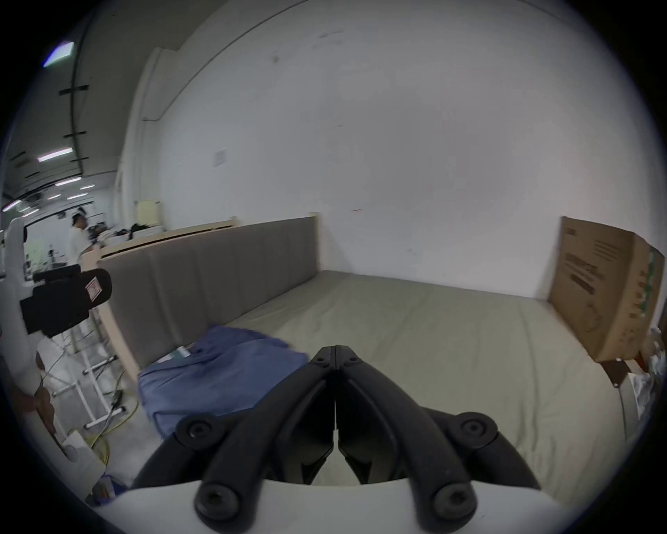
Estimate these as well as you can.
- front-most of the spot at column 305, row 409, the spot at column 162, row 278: the spot at column 305, row 409
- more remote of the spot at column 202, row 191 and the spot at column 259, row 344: the spot at column 202, row 191
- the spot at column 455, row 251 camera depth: 93 centimeters
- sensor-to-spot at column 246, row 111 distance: 129 centimeters
